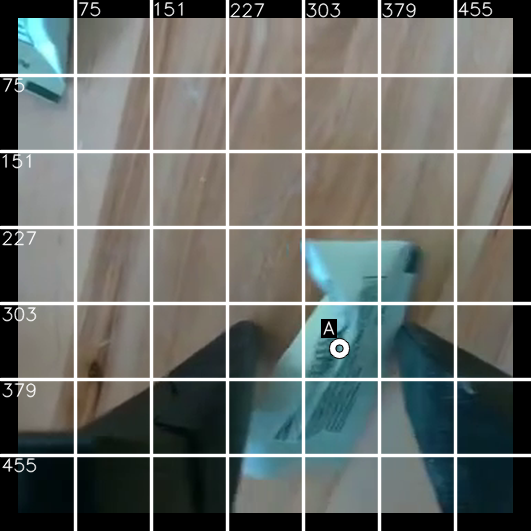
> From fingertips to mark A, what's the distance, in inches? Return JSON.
{"value_in": 0.6}
